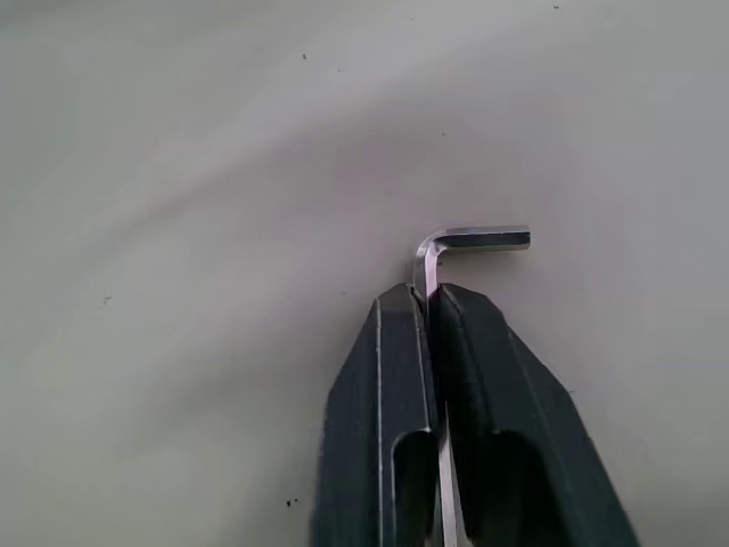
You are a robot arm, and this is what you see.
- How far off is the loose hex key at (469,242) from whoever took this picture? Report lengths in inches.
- about 4 in
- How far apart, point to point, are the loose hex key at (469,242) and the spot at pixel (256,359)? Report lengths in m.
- about 0.06 m
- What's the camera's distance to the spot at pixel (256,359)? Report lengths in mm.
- about 99 mm
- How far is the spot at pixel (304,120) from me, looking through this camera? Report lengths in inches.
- about 5 in
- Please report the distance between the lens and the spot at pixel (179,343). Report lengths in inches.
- about 4 in
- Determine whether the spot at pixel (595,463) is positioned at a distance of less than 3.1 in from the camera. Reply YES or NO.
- YES
